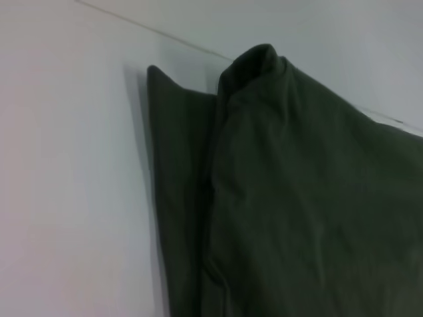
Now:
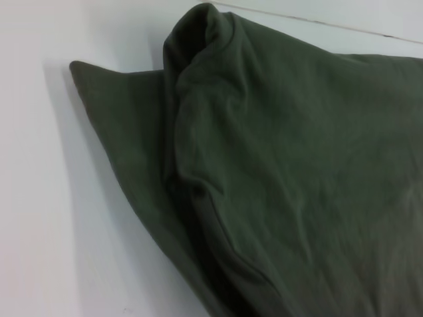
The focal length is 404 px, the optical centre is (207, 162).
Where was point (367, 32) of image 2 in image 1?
[382, 116]
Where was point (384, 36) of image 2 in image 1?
[396, 121]
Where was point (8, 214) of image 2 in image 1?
[77, 217]
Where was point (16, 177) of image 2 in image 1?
[87, 185]
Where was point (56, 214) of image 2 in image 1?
[117, 224]
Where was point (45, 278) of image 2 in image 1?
[102, 281]
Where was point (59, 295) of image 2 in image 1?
[112, 299]
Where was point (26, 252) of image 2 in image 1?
[89, 254]
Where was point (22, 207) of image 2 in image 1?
[89, 212]
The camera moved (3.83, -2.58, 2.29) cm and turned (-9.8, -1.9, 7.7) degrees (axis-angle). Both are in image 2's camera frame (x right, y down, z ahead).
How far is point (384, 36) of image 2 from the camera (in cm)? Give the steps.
Same point in image 1: (396, 121)
Lens distortion: small
Corrected for the turn = (396, 121) rotated by (9.8, 1.9, -7.7) degrees = (408, 20)
Disparity in x = 408 - 384 = 24 px
Pixels from centre = 408 - 207 = 201 px
Depth = (focal length * move right - pixels from centre * move ahead) / disparity = (404 * 3.83 - 201 * 2.29) / 24 = (1547.32 - 460.29) / 24 = 1087.03 / 24 = 45.3 cm
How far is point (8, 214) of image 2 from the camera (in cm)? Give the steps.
Same point in image 1: (77, 217)
Lens distortion: small
Corrected for the turn = (77, 217) rotated by (9.8, 1.9, -7.7) degrees = (97, 163)
Disparity in x = 97 - 8 = 89 px
Pixels from centre = 97 - 207 = -110 px
Depth = (focal length * move right - pixels from centre * move ahead) / disparity = (404 * 3.83 - (-110) * 2.29) / 89 = (1547.32 - (-251.9)) / 89 = 1799.22 / 89 = 20.2 cm
